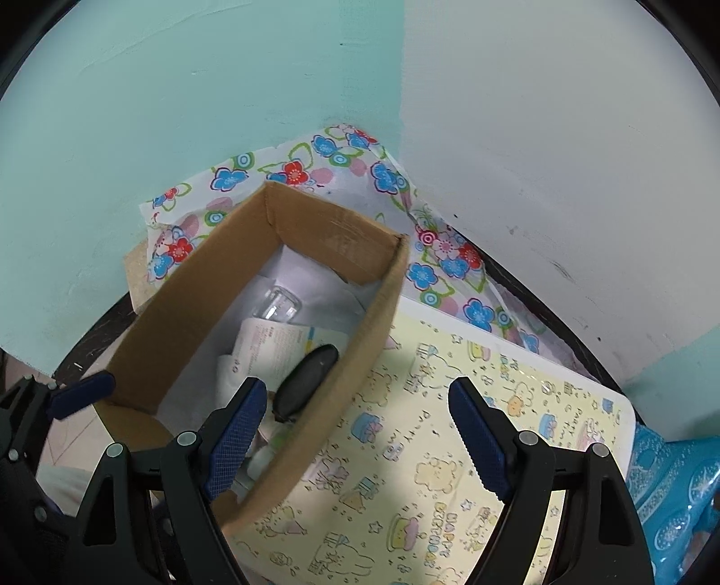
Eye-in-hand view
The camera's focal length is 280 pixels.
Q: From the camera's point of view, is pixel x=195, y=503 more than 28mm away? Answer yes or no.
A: yes
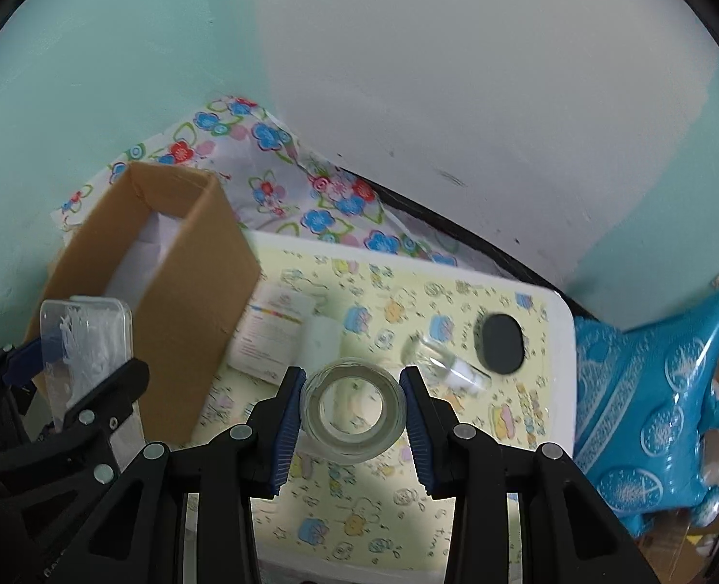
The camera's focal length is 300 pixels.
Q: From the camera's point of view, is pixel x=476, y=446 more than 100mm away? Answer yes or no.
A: no
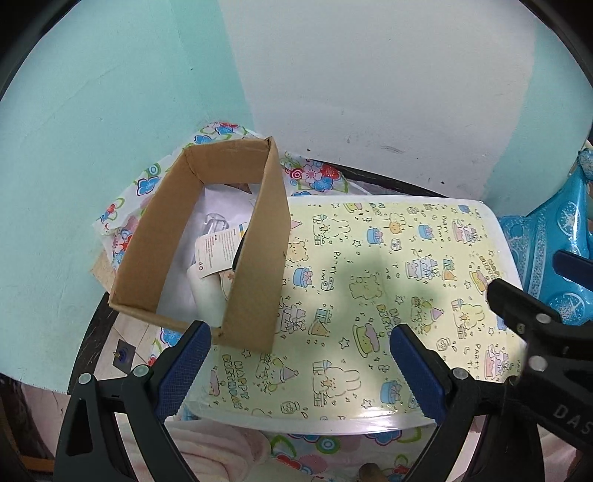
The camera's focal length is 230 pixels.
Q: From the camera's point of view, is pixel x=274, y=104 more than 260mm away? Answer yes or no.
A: yes
